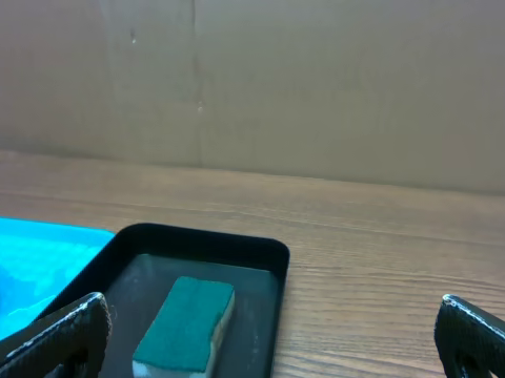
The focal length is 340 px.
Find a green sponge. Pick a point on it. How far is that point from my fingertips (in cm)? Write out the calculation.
Where the fingertips would meet: at (269, 312), depth ≈ 9.5 cm
Green sponge: at (176, 351), depth ≈ 25.2 cm
Ahead = object depth − fingertip depth = 25.2 − 9.5 = 15.7 cm
Right of the fingertips ≈ -7.0 cm
Down from the fingertips ≈ 8.7 cm
Straight-line distance = √(ahead² + right² + down²) = √(15.7² + (-7.0)² + 8.7²) = 19.3 cm
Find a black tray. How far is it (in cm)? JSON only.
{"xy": [153, 253], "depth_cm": 39.4}
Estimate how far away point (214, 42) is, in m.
0.527
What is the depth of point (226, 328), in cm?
30.2
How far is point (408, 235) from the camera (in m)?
0.470
